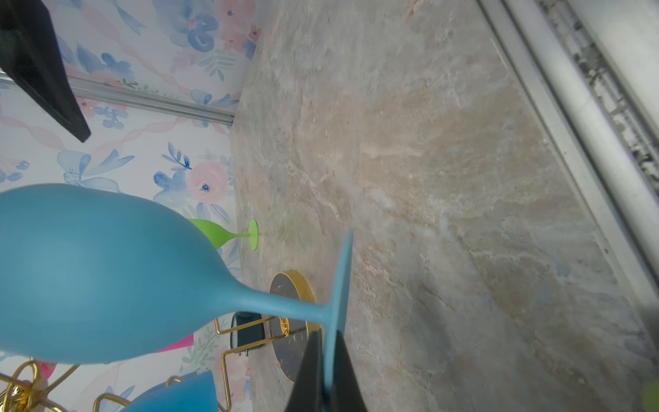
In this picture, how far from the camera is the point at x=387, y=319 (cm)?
Around 22.3 cm.
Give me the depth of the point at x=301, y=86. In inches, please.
Around 14.7 in.
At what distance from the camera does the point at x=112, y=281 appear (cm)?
Around 8.7 cm.
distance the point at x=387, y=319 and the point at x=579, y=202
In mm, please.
Around 162 mm.
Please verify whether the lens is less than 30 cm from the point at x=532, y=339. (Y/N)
Y.
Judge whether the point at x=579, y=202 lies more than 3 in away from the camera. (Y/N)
Y.
